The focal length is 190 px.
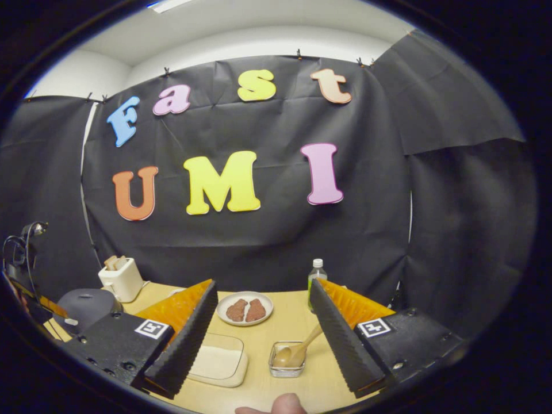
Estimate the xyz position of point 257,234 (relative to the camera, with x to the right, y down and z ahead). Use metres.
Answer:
(-0.082, 0.144, 0.829)

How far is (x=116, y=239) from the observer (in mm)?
750

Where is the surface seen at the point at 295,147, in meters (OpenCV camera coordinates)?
(0.096, -0.315, 0.819)

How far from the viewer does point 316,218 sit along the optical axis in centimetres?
82.3

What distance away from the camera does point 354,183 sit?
0.810 m

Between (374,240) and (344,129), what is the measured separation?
0.625m

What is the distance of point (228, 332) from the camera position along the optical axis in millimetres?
438

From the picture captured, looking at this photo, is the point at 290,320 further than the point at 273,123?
No

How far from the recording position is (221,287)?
832 mm

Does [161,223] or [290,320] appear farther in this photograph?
[161,223]

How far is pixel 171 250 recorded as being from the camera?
80.6cm

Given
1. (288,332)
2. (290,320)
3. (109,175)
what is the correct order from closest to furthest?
(288,332) → (290,320) → (109,175)

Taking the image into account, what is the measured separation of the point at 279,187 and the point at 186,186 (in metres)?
0.445

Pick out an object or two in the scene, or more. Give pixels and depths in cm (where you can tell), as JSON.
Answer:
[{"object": "chopstick holder", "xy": [287, 359]}, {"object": "plate", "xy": [245, 309], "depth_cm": 56.6}, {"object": "rice cooker", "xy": [84, 305]}, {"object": "toaster", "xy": [121, 279], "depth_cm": 48.1}, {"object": "rice container", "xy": [217, 359]}, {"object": "bottle", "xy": [316, 275]}]

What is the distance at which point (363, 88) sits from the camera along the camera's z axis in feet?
2.522

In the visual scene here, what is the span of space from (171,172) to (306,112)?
75.8cm

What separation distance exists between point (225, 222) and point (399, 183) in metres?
0.892

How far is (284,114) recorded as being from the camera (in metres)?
0.806
